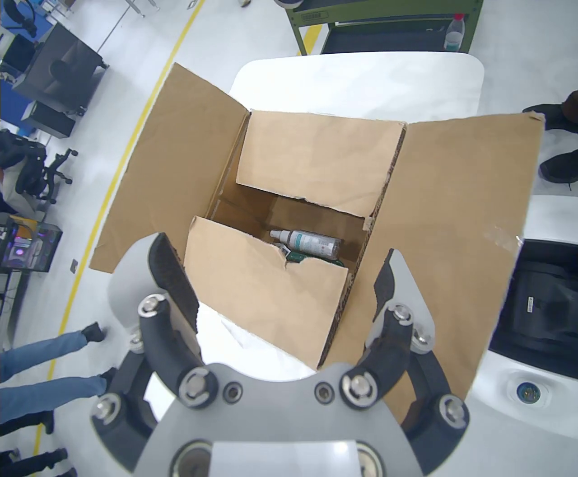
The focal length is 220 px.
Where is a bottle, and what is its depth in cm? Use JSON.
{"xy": [312, 241], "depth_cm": 38.8}
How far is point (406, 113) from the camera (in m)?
0.403
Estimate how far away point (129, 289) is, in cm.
8.5
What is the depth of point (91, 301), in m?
1.790
